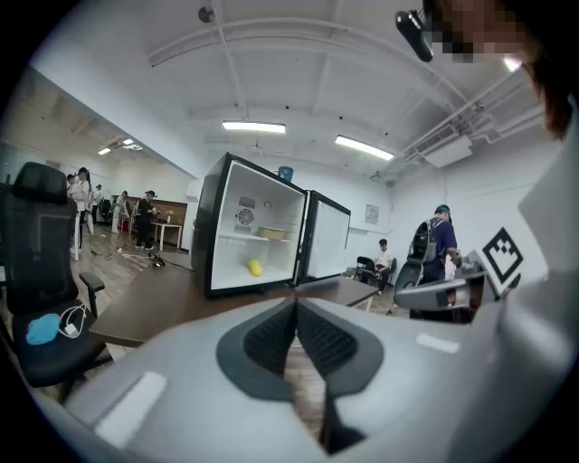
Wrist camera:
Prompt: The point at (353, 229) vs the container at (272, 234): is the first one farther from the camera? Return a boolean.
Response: True

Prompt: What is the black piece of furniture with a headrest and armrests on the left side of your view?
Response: an office chair

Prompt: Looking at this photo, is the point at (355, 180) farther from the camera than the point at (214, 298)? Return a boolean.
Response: True

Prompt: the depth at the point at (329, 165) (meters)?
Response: 3.6

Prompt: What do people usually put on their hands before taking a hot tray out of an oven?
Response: oven mitts

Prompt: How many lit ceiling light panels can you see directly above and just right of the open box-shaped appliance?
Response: There are two lit panels there.

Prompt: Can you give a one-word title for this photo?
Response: Refrigerator

